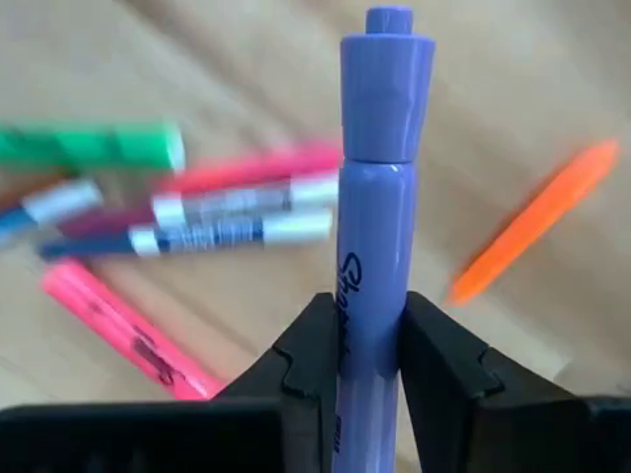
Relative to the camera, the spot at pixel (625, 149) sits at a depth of 18.5 cm.
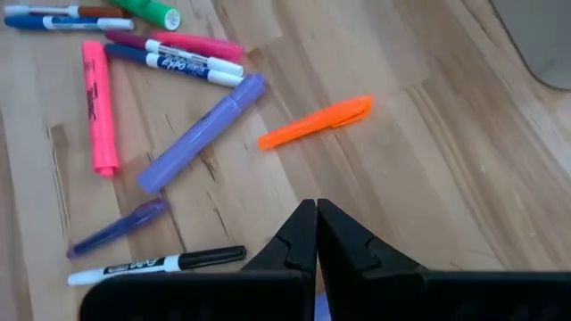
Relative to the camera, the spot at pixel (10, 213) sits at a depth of 24.0 cm.
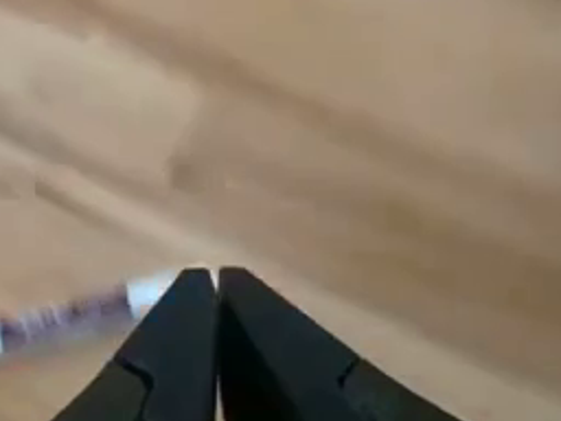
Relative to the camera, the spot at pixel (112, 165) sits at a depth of 23.4 cm.
